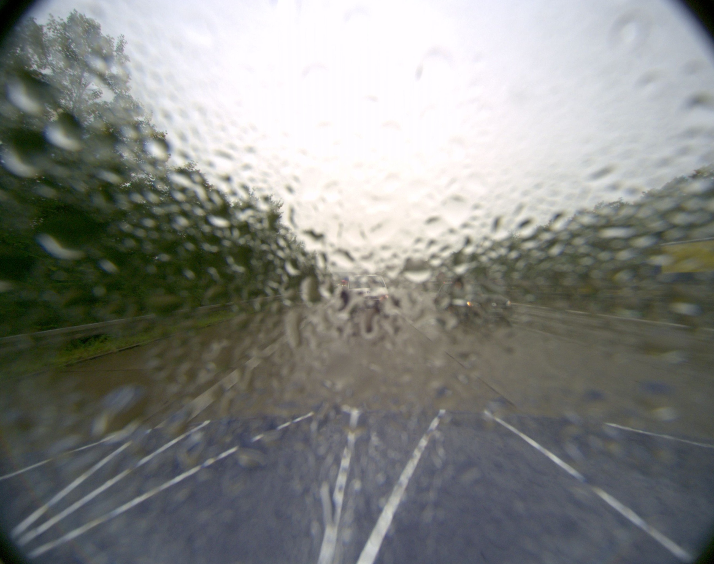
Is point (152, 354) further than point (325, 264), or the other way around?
point (325, 264)

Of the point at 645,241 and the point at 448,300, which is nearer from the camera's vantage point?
the point at 448,300

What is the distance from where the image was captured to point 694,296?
8.10 meters

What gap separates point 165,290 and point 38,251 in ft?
16.8

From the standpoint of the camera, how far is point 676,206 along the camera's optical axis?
30.4 meters

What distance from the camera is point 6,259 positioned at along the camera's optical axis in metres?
7.16

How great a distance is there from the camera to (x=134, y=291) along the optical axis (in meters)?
11.3

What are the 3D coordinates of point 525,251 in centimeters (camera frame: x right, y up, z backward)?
(3561, 701, -5328)

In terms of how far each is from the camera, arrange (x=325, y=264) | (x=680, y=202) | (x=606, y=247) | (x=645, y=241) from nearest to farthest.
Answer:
(x=680, y=202) → (x=645, y=241) → (x=606, y=247) → (x=325, y=264)

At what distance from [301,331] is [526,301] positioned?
47.8ft

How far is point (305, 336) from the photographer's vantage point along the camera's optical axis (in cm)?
786

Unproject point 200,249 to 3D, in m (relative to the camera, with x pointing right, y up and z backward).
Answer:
(-9.54, 2.15, -15.14)

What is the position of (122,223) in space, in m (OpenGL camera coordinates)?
(-9.93, 2.59, -10.55)

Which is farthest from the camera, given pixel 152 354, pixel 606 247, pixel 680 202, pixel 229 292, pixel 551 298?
pixel 606 247

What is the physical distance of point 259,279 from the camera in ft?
85.9

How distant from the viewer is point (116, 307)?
34.6 ft

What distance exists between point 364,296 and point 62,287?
10.8 m

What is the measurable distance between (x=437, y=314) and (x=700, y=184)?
137 ft

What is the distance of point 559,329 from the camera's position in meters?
8.05

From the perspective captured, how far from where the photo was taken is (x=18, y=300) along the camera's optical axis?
334 inches

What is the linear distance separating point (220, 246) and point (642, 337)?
841 inches

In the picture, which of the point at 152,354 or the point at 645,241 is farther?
the point at 645,241

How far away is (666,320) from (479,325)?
5.96 m
